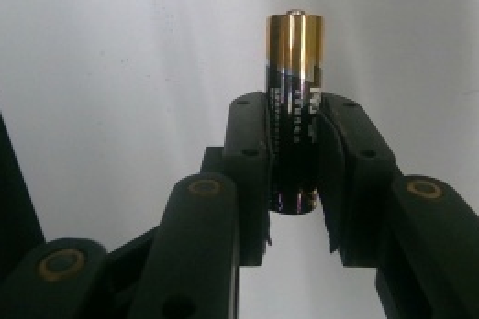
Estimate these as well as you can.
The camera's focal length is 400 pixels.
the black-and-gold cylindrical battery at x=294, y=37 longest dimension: 0.052 m
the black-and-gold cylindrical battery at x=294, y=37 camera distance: 0.096 m
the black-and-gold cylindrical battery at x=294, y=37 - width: 0.012 m
